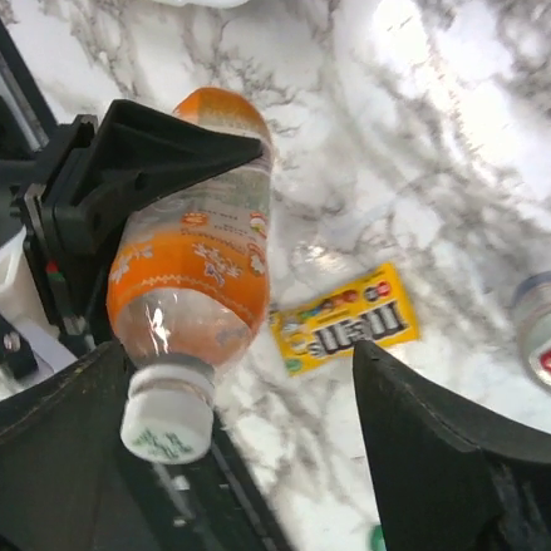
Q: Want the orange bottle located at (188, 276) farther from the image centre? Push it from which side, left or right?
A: right
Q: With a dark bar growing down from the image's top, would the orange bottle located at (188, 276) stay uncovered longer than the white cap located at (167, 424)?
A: no
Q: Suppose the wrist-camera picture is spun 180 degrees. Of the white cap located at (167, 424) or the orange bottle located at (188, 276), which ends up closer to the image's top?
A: the white cap
